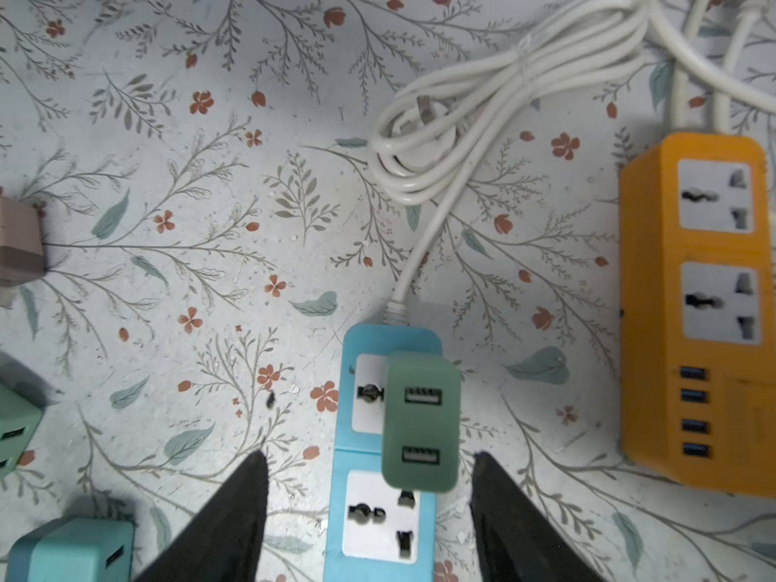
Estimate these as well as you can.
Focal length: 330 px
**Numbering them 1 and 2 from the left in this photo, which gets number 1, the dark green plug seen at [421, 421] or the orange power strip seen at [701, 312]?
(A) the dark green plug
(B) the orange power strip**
A

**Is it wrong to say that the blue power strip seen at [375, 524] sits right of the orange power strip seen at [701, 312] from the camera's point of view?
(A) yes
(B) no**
A

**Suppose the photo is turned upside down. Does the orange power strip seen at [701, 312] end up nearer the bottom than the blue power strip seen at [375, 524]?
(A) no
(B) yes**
B

